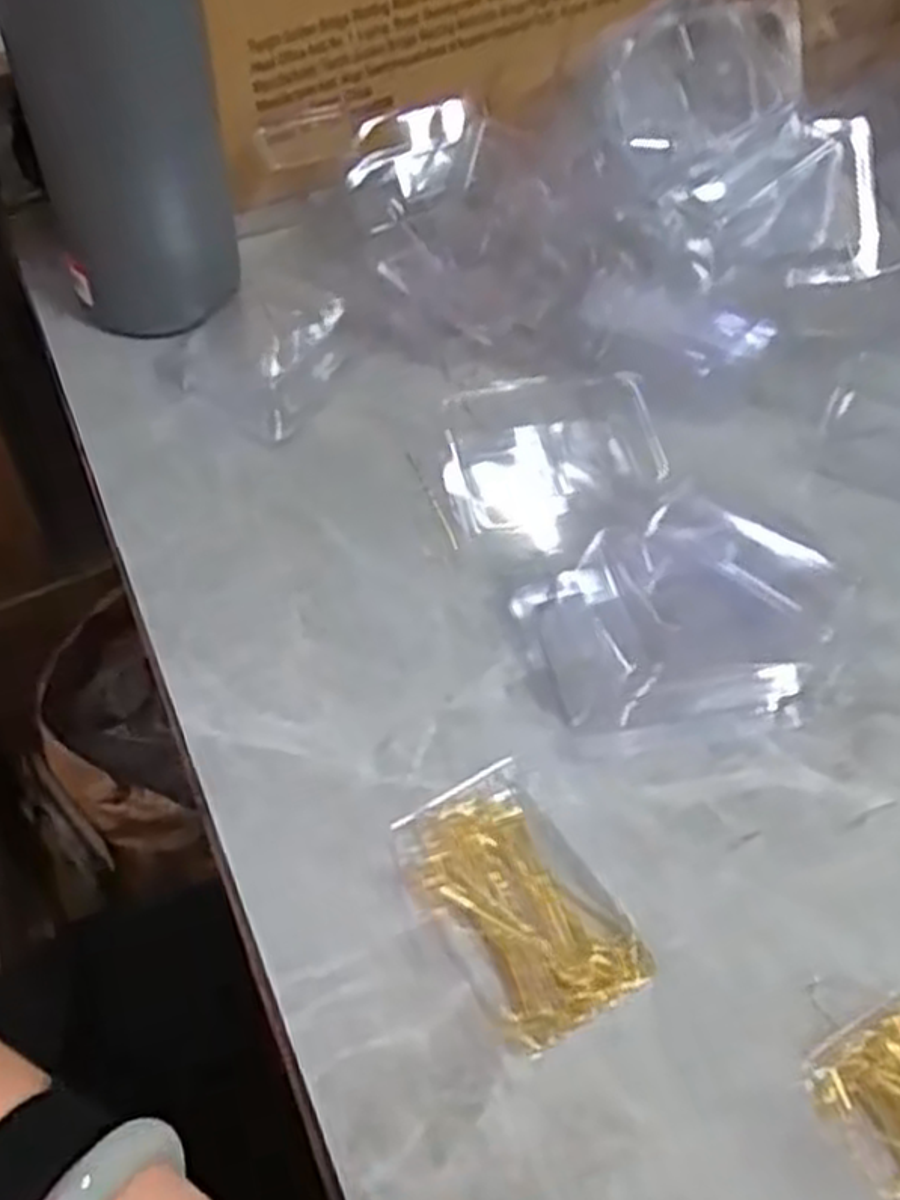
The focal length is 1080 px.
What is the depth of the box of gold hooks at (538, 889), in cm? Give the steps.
Edge pixels: (442, 794), (594, 1019)
True size ≈ 8.4 cm
Apparent size = √((594 − 442)² + (1019 − 794)²) = 272 px
Distance from the camera = focal length × true size / apparent size = 1080 × 8.4 / 272 = 33.4 cm
